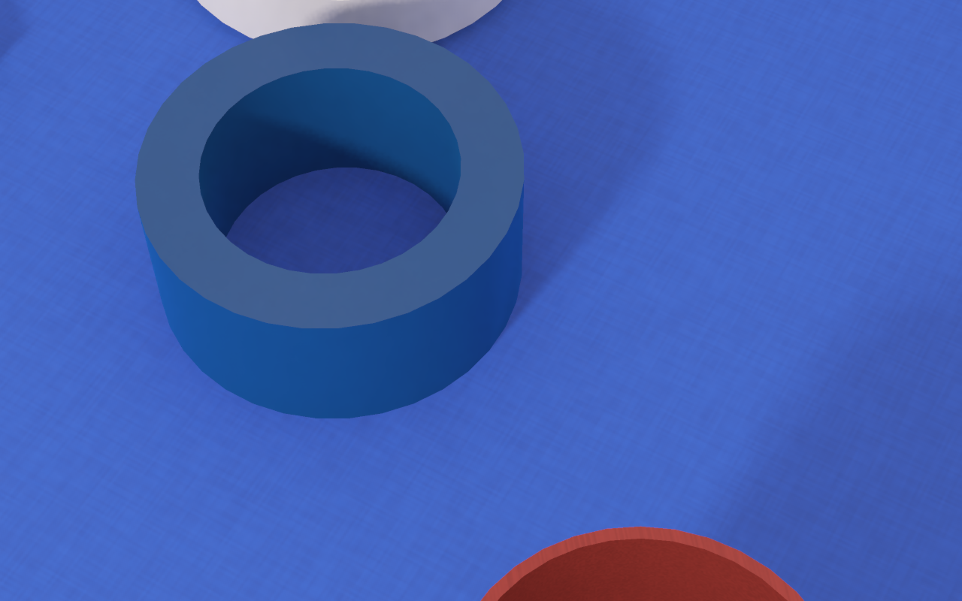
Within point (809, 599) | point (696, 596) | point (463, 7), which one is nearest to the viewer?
point (696, 596)

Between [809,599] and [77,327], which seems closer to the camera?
[809,599]

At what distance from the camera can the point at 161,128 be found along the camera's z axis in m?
0.54

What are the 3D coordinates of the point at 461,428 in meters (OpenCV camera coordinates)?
(-0.006, 0.038, 0.542)

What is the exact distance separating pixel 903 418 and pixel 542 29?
185 millimetres

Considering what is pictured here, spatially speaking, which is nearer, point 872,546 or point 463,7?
point 872,546

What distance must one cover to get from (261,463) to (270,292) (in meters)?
0.06

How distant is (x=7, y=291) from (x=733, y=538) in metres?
0.23

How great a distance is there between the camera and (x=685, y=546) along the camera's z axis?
408 mm

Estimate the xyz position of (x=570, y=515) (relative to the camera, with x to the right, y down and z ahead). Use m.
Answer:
(0.025, 0.061, 0.525)

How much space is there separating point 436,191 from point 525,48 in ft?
0.23

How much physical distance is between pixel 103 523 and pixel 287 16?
182 millimetres

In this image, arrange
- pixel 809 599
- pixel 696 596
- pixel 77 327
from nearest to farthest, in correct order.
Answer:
1. pixel 696 596
2. pixel 809 599
3. pixel 77 327

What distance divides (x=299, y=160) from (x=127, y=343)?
3.21 inches

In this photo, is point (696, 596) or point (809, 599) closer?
point (696, 596)

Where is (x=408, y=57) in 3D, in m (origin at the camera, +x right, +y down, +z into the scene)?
(-0.022, -0.074, 0.560)

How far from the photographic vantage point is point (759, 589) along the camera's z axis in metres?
0.41

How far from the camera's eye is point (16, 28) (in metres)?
0.63

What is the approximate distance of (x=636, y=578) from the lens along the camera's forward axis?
42.1 centimetres

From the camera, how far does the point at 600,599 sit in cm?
42.5

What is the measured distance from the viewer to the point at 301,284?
0.51 meters

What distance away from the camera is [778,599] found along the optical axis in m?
0.40

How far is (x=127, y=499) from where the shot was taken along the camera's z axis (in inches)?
20.82
